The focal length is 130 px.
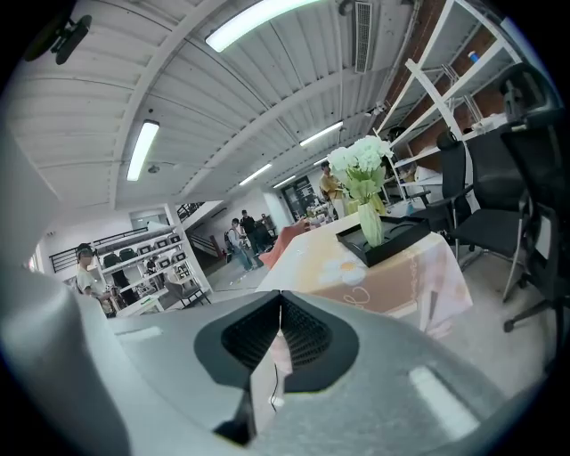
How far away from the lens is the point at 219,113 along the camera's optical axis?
1682 millimetres

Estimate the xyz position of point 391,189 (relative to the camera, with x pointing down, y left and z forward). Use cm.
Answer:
(-130.1, -392.3, 400.9)

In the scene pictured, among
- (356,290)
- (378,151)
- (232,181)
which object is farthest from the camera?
(232,181)

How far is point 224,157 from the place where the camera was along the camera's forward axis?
2670mm

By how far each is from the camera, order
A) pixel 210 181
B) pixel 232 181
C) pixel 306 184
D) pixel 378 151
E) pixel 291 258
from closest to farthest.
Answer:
pixel 378 151 → pixel 291 258 → pixel 210 181 → pixel 232 181 → pixel 306 184

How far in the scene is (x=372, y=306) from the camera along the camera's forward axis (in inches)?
11.30

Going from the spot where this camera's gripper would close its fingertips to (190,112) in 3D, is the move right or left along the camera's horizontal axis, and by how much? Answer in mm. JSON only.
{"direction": "left", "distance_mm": 1335}

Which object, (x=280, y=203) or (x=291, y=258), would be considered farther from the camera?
(x=280, y=203)

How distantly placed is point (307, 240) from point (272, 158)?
13.712ft

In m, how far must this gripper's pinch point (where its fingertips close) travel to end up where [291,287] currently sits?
0.313

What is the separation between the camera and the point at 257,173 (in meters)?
3.780

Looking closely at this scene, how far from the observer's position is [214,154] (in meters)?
2.671

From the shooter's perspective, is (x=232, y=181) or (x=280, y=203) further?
(x=280, y=203)

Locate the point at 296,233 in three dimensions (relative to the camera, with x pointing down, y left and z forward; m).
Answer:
(0.107, -0.169, 1.679)

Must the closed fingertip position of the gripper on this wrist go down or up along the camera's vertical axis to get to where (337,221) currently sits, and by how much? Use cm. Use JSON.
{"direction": "up", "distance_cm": 8.5}

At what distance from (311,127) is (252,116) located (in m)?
1.895

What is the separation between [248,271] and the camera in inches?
139.08

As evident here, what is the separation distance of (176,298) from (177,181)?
275.1cm

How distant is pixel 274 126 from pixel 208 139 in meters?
1.451

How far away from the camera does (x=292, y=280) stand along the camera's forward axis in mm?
433

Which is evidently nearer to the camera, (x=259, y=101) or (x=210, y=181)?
(x=259, y=101)

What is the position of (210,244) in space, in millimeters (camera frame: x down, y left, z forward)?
(791, 2961, 5141)

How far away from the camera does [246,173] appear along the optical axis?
4.469 m

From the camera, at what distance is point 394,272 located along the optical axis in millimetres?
260

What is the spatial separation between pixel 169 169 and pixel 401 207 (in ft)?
16.665

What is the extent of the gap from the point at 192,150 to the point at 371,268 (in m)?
3.201

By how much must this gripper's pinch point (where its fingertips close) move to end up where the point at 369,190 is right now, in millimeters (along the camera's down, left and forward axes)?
(-137, -214, 179)
